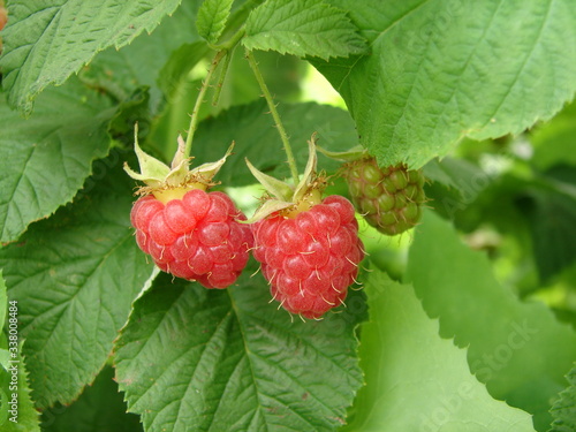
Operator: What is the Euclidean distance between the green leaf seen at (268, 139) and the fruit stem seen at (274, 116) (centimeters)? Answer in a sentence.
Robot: The 3D distance between the green leaf seen at (268, 139) and the fruit stem seen at (274, 116) comes to 3.2 cm.
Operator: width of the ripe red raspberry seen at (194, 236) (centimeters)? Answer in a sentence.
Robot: Side to side, the width of the ripe red raspberry seen at (194, 236) is about 2.1 cm.
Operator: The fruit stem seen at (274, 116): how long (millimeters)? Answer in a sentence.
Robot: A ruler laid along the fruit stem seen at (274, 116) would read about 24 mm.
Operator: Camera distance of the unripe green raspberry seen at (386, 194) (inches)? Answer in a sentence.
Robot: Along the camera's viewing axis, the unripe green raspberry seen at (386, 194) is 7.6 in out.
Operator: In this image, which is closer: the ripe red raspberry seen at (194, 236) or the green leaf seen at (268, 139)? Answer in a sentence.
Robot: Of the ripe red raspberry seen at (194, 236) and the green leaf seen at (268, 139), the camera is closer to the ripe red raspberry.
